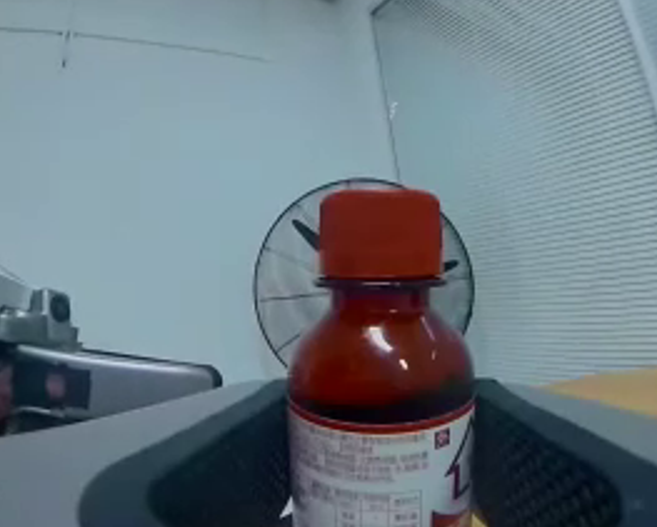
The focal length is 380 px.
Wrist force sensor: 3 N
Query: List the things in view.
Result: A red-capped bottle, a dark tray, a round fan, a grey mechanical device, a pale wall and a panel with fine horizontal lines.
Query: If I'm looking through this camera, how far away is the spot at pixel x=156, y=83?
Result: 140.0 centimetres.
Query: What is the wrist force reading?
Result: 3 N
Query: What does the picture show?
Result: A small bottle with a red cap and a printed label stands close to the camera at a dark tray, with a round fan and pale walls behind it.
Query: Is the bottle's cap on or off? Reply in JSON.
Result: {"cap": "on"}
